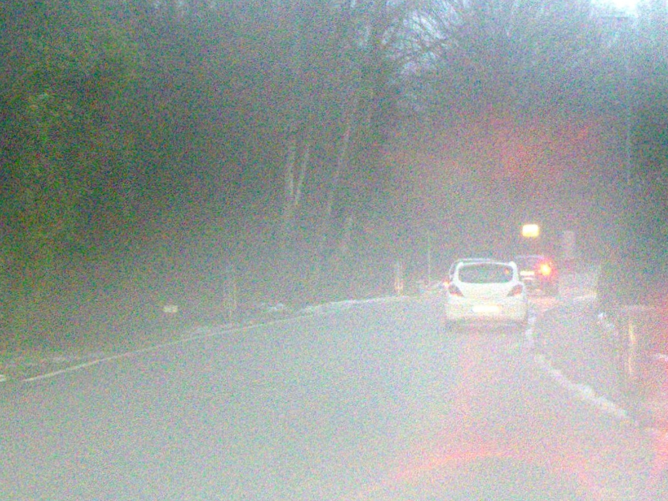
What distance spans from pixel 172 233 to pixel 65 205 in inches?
568

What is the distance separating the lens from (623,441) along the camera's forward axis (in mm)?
19416

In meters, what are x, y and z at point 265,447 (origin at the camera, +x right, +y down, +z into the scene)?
(-0.53, 1.54, 17.61)

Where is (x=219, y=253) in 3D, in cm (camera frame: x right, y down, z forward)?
(-317, 8, 6193)

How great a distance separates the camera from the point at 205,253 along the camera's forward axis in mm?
61524

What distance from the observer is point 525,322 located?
150 feet

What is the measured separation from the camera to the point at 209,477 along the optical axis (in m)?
15.3

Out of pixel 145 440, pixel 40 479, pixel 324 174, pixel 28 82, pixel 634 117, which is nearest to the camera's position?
pixel 40 479

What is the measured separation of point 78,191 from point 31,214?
268 cm

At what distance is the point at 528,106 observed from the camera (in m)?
77.3

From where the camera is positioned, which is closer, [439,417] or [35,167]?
[439,417]

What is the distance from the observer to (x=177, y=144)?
50542mm

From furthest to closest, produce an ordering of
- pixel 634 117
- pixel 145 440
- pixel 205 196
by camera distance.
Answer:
1. pixel 205 196
2. pixel 634 117
3. pixel 145 440

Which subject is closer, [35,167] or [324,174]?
[35,167]

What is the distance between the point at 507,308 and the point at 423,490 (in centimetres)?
3142

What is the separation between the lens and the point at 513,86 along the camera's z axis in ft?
255

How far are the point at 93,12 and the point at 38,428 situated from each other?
10.7 m

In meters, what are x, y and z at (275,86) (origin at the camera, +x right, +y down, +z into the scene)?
(-1.31, -3.65, 50.15)

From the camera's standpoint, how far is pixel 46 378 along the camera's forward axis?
27643mm

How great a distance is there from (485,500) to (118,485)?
2.37 meters

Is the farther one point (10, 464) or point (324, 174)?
point (324, 174)

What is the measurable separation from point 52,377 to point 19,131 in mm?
7028

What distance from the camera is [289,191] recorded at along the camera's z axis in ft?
249
